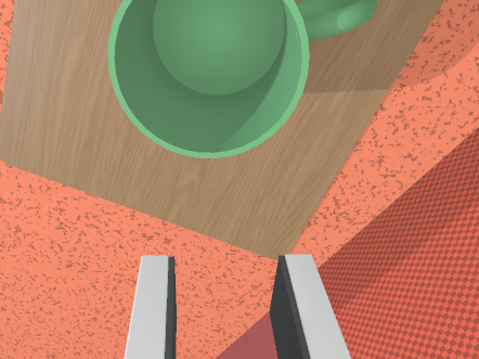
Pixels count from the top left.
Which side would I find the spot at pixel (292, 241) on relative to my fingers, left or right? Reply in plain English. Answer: The spot at pixel (292, 241)? right.
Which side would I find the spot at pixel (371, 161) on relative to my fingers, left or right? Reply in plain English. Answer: The spot at pixel (371, 161)? right.
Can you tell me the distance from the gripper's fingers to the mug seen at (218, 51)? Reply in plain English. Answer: 19.5 centimetres, roughly.
